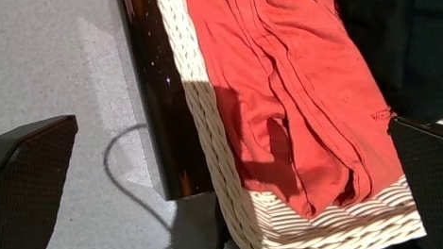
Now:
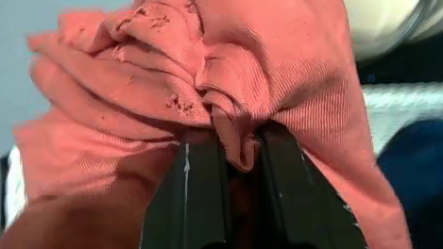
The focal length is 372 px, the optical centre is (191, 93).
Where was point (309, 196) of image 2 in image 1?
on the gripper
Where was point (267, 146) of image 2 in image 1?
on the gripper
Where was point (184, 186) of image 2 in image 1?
on the gripper
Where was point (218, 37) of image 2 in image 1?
out of view
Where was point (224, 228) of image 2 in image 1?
on the gripper
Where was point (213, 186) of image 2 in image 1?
on the gripper
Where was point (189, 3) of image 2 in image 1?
out of view
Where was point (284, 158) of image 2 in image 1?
on the gripper
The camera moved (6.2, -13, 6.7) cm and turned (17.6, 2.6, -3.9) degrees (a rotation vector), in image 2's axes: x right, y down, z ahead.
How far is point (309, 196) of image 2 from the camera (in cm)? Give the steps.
Same point in image 1: it moves with the camera, so can't triangulate
Depth by eye ~ 7.7 cm
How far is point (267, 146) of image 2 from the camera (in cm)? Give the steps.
Same point in image 1: it moves with the camera, so can't triangulate
Depth by eye ~ 9.3 cm
